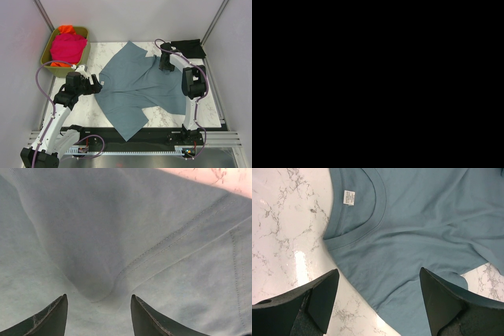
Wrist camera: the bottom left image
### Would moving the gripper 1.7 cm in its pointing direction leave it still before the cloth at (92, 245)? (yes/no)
Yes

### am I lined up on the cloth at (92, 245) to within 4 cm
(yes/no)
Yes

